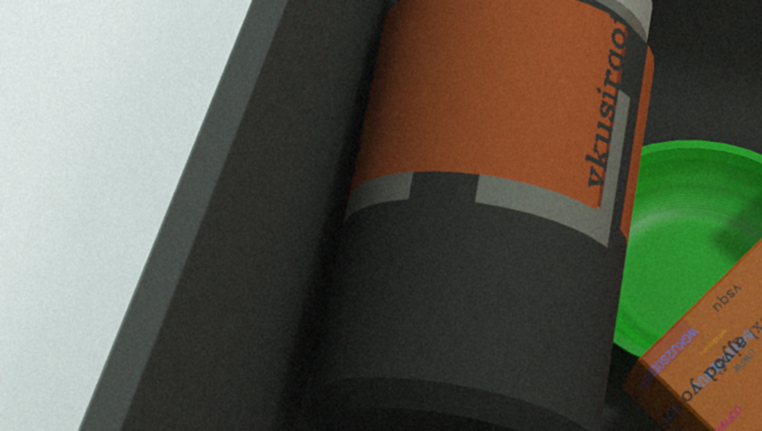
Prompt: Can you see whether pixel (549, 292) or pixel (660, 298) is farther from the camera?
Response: Pixel (660, 298)

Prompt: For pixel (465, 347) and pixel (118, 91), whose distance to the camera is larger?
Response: Pixel (118, 91)

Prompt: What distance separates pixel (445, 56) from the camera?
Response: 0.571 metres

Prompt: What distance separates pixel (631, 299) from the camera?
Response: 0.637 metres

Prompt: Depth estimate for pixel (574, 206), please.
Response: 0.559 metres

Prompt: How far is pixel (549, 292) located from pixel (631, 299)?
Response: 0.094 metres

